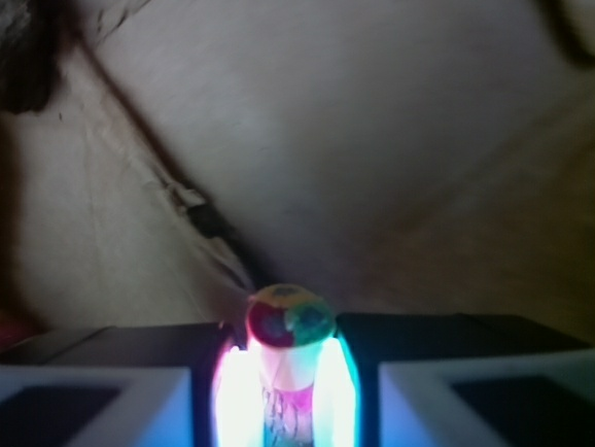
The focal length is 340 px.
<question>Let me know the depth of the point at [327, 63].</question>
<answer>8.9 centimetres</answer>
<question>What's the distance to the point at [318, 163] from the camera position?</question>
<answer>9.7 centimetres</answer>
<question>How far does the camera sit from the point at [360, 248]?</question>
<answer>10.3 centimetres</answer>
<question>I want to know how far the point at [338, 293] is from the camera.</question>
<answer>10.7 centimetres</answer>
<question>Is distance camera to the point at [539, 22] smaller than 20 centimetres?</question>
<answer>yes</answer>
